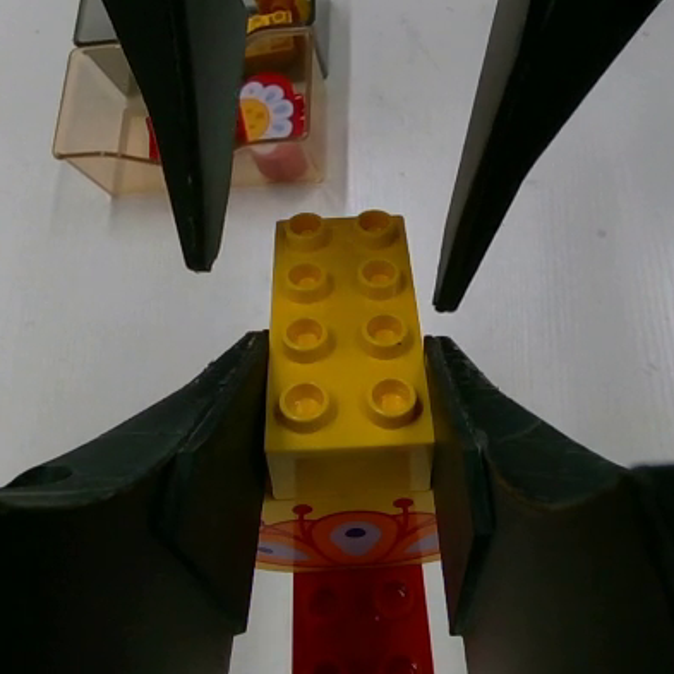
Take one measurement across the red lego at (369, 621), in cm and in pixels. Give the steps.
Real span ≈ 2.9 cm
Opposite edges: (294, 621), (427, 621)
Span in pixels = 427 - 294 = 133 px
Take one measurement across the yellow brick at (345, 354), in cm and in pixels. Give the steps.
Real span ≈ 3.1 cm
Opposite edges: (270, 358), (421, 350)
Span in pixels = √((421 - 270)² + (358 - 350)²) = 151 px
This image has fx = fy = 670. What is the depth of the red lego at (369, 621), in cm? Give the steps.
Depth = focal length × real span / span in pixels = 670 × 2.9 / 133 = 14.6 cm
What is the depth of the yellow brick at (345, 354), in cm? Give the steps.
Depth = focal length × real span / span in pixels = 670 × 3.1 / 151 = 13.8 cm
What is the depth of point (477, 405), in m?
0.100
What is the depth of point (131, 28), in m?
0.111
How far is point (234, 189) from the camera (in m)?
0.449
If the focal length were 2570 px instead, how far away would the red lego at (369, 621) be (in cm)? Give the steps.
Depth = focal length × real span / span in pixels = 2570 × 2.9 / 133 = 56.0 cm
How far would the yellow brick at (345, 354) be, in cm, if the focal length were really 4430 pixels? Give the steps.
Depth = focal length × real span / span in pixels = 4430 × 3.1 / 151 = 90.9 cm
